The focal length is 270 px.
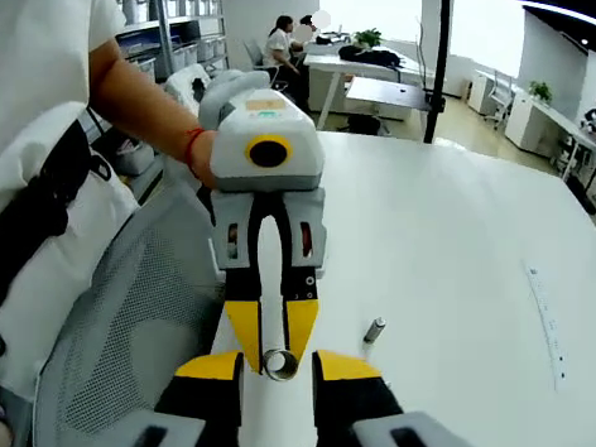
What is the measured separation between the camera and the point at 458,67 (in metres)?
3.439

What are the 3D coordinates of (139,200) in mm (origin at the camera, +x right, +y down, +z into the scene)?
(-1064, -164, 1567)

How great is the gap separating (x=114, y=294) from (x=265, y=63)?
3036 mm

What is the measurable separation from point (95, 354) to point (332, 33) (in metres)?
4.271

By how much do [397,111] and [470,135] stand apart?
102.8 centimetres

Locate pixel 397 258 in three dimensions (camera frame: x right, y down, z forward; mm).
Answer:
(167, 57, 424)

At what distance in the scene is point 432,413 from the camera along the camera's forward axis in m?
0.240

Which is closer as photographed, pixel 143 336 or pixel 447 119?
pixel 143 336

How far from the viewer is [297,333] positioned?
6.08 inches

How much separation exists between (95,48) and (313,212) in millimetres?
324

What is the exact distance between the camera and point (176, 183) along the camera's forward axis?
343 millimetres

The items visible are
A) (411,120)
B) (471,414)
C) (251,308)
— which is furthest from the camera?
(411,120)

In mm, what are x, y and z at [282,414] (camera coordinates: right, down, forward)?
(-14, 222, 252)

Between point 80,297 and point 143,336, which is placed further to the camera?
point 143,336

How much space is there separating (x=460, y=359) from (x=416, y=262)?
0.593 feet

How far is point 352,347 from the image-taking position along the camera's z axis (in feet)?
1.037

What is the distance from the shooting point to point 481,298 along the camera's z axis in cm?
35.8

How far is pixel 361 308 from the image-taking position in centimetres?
35.8

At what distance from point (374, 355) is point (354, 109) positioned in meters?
3.029

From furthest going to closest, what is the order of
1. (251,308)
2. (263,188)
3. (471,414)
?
(471,414), (263,188), (251,308)

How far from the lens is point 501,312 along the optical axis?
0.335 metres

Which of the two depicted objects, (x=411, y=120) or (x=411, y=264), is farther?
(x=411, y=120)

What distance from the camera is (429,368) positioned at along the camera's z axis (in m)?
0.287
